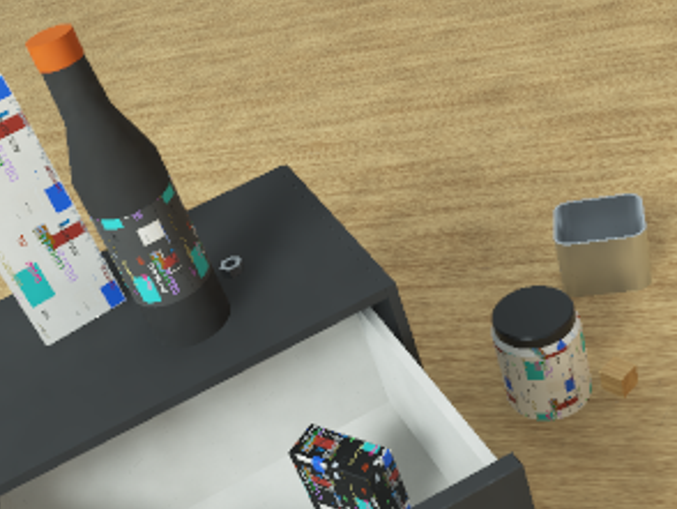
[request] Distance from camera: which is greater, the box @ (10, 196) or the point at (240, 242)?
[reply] the point at (240, 242)
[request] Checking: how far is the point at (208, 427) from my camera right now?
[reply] 69.7 centimetres
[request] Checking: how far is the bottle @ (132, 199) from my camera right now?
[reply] 57.8 centimetres
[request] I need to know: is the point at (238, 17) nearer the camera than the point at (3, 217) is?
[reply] nope
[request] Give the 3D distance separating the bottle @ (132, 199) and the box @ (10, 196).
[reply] 12.0 centimetres
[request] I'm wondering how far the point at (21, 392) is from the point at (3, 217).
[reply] 12.9 centimetres
